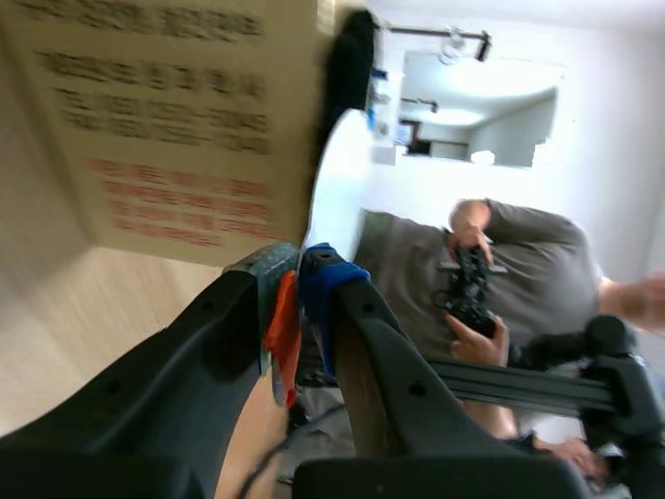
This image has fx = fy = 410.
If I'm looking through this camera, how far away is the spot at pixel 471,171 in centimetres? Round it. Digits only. 235
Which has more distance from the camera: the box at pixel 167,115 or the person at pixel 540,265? person
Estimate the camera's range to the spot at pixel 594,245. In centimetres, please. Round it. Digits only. 229
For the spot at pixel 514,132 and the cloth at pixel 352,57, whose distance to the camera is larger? spot at pixel 514,132
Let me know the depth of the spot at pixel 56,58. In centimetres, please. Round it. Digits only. 12
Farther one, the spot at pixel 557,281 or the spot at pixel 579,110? spot at pixel 579,110
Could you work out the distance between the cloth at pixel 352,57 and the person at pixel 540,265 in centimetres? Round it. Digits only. 96
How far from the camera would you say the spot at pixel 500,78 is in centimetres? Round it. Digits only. 233
